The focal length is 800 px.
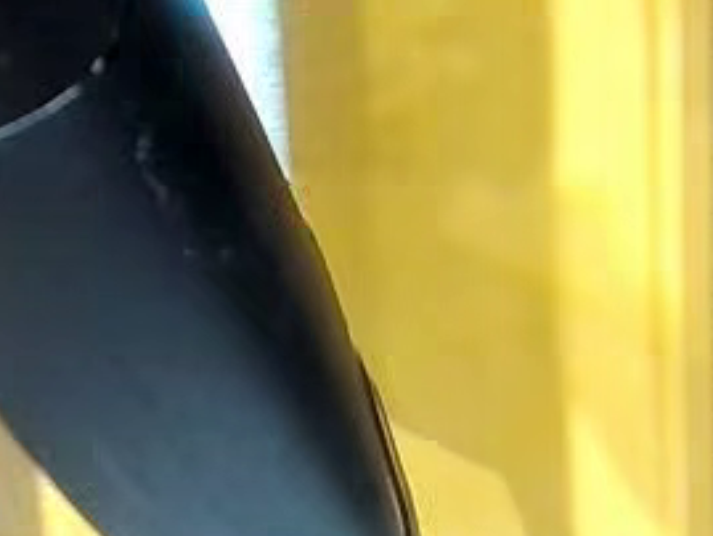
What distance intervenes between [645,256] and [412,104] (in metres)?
0.23

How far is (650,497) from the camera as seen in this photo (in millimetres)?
574

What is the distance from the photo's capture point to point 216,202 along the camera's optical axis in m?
0.06

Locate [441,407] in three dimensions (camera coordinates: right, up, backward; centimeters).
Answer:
(7.0, -11.8, -73.0)

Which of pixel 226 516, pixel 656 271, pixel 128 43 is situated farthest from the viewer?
pixel 656 271

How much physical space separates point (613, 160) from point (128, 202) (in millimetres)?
516

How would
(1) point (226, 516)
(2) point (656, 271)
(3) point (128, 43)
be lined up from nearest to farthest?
1. (3) point (128, 43)
2. (1) point (226, 516)
3. (2) point (656, 271)

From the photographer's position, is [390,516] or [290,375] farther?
[390,516]

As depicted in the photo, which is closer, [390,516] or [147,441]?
[147,441]

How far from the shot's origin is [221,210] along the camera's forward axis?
6.5cm

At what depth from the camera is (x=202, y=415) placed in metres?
0.07

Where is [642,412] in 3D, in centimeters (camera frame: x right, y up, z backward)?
(18.4, -9.1, -56.4)

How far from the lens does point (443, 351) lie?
28.00 inches

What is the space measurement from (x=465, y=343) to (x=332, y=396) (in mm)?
615

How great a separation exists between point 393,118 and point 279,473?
0.64 metres

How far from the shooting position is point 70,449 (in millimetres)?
74

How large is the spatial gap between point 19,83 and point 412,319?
27.05 inches

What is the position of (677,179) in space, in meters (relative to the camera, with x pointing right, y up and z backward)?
(0.199, 0.058, -0.527)

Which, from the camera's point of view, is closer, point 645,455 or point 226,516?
point 226,516

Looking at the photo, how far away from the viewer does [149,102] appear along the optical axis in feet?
0.19

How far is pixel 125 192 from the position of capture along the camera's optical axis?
60mm

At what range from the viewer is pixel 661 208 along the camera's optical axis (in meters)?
0.53
